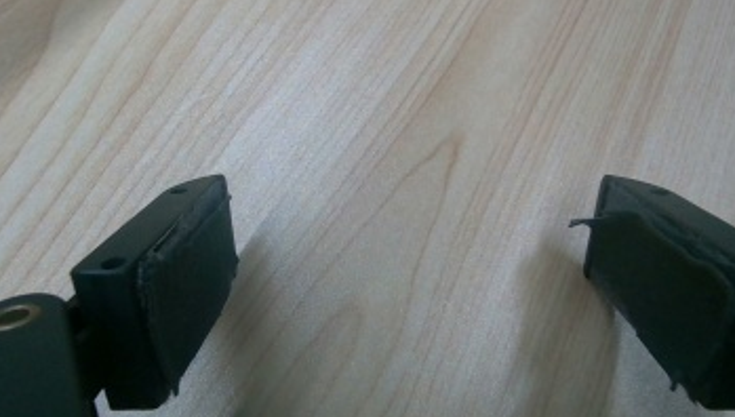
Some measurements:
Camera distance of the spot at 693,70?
12.4 cm.
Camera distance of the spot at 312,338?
9.6 cm.
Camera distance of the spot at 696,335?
6.5 cm.
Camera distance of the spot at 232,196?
11.1 cm.
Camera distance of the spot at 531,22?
13.2 cm.
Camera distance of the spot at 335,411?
9.0 cm.
